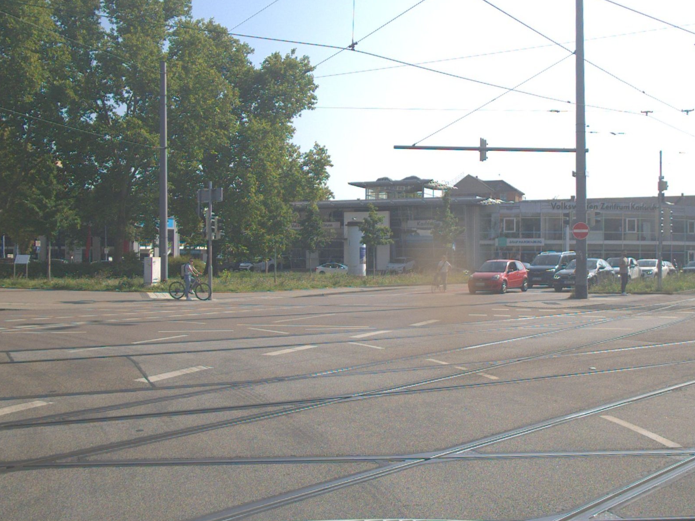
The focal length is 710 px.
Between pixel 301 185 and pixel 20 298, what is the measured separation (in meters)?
30.7

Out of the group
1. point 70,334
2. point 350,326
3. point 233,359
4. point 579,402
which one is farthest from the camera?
point 350,326

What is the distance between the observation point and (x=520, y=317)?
713 inches

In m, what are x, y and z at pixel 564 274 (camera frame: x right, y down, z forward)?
(9.99, 0.61, 32.46)

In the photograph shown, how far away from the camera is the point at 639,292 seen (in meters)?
28.8

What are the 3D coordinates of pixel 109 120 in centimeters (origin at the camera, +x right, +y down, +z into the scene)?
(-1628, -913, 4904)

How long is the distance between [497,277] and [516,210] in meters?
45.7

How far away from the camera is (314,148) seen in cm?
5719

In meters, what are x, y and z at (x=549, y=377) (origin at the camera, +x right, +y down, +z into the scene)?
(2.56, 1.41, 8.94)

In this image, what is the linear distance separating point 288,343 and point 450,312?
24.4ft

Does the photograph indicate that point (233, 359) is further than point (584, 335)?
No

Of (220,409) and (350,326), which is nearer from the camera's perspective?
(220,409)

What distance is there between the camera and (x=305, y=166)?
55.6 meters

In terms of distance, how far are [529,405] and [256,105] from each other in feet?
163

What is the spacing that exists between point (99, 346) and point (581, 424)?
8.54 meters

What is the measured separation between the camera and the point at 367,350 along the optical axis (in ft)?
37.5

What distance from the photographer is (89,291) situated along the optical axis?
98.7 feet

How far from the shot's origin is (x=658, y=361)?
10400 mm

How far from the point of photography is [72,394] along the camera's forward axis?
790 cm

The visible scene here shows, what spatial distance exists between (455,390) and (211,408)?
2742 mm

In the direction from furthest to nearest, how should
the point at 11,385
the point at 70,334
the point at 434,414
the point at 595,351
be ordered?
the point at 70,334, the point at 595,351, the point at 11,385, the point at 434,414

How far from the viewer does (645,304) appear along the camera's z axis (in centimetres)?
2293
